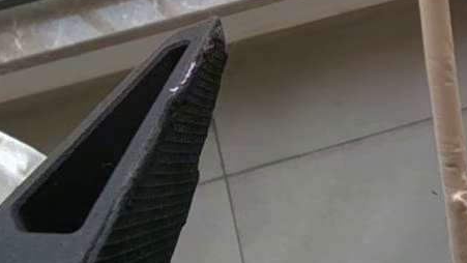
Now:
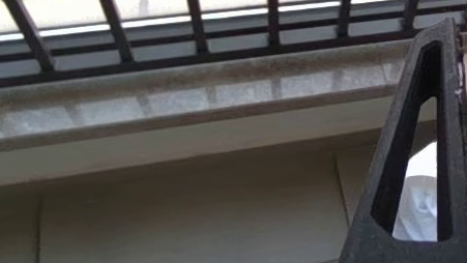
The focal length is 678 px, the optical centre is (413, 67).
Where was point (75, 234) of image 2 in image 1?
[241, 97]
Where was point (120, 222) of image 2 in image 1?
[280, 82]
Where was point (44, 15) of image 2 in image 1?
out of view
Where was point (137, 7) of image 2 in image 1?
out of view
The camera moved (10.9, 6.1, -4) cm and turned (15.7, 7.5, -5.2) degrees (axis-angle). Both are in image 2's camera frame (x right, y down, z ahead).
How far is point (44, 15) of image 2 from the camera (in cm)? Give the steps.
Same point in image 1: out of view, so can't triangulate
Estimated depth: about 106.3 cm
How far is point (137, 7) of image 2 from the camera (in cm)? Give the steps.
Same point in image 1: out of view, so can't triangulate
Estimated depth: about 110.1 cm
